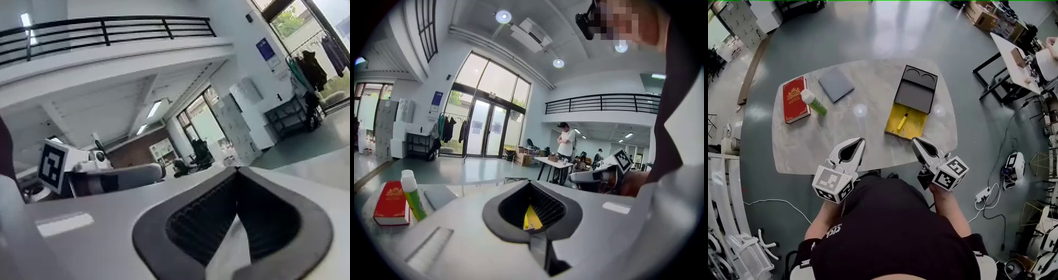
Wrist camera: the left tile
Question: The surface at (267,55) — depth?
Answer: Close to 271.2 centimeters.

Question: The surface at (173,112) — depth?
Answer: Close to 705.5 centimeters.

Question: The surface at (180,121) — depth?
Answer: Close to 702.1 centimeters.

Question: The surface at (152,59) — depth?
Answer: Close to 272.7 centimeters.

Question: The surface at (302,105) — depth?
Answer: Close to 253.4 centimeters.

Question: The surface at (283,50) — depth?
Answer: Close to 244.6 centimeters.

